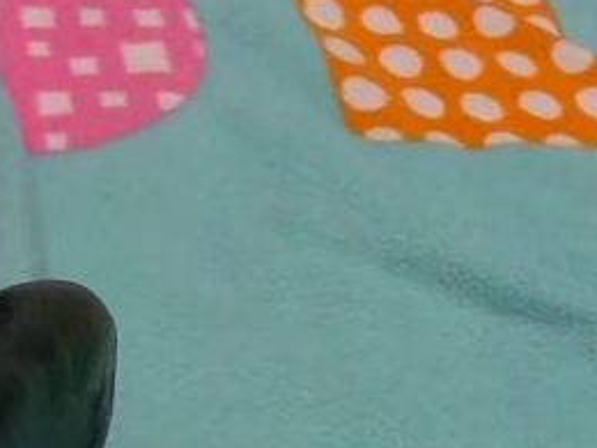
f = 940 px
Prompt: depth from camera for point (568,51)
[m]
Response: About 0.447m.

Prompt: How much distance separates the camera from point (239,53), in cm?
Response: About 40.0cm.

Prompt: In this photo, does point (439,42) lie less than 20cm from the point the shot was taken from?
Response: No.

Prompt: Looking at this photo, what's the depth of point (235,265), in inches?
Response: About 12.6in.

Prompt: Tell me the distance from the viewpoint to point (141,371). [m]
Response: About 0.284m.

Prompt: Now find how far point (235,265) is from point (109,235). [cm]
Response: About 4.4cm.

